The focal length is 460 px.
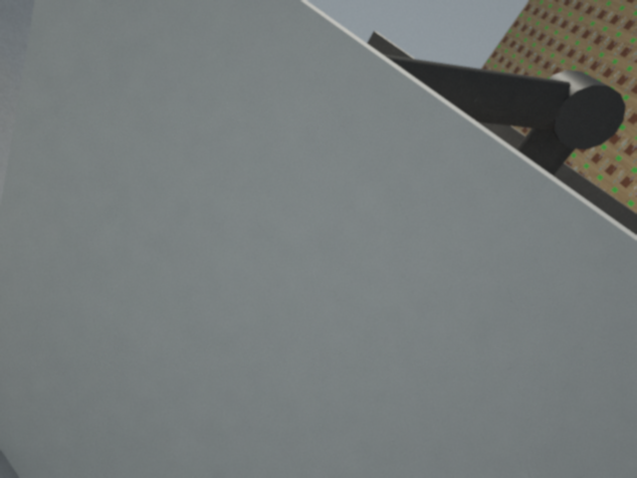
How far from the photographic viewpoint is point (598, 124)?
70.5cm

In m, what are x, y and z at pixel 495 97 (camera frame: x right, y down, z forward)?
(0.256, -0.205, 0.668)

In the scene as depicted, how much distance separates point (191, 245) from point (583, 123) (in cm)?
61.2

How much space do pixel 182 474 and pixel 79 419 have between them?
0.289 m

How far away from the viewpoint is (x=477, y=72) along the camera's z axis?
666 mm

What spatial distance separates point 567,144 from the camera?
72.5 centimetres

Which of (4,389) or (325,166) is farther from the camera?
(4,389)

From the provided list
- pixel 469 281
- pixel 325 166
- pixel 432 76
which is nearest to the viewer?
pixel 469 281

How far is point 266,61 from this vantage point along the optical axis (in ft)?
1.626

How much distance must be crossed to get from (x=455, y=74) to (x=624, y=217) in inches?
34.51

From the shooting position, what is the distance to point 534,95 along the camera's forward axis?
2.242 feet

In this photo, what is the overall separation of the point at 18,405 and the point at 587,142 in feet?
4.134

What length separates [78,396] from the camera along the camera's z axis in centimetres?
88.6

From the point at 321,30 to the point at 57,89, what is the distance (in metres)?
0.472

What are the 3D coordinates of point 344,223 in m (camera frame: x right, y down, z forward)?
(0.028, -0.016, 0.489)

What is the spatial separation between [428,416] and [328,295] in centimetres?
16.6

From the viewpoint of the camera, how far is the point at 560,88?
69.9 centimetres

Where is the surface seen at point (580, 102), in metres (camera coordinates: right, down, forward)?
(0.393, -0.205, 0.691)

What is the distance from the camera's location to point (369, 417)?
1.738ft

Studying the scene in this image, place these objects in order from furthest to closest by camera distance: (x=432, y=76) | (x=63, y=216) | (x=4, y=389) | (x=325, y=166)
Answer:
(x=4, y=389) → (x=63, y=216) → (x=432, y=76) → (x=325, y=166)

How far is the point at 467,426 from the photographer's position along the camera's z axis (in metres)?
0.467

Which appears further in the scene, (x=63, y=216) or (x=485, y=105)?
(x=63, y=216)
